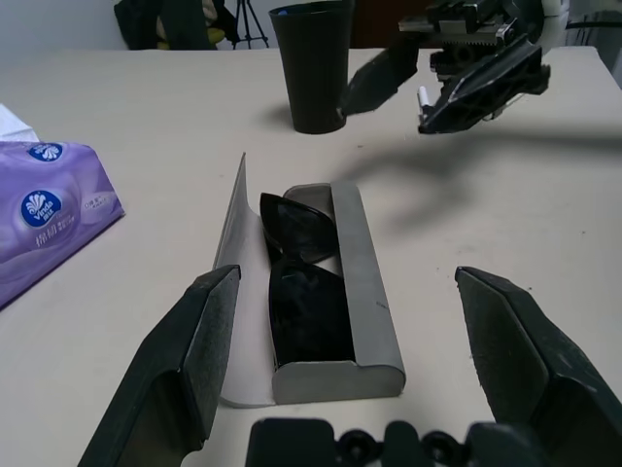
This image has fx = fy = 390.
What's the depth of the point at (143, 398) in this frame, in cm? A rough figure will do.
7 cm
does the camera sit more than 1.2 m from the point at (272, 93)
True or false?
false
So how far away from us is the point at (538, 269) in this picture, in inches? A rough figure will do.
9 in
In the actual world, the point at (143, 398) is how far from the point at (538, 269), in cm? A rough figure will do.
23 cm
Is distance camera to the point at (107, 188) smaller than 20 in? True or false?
true
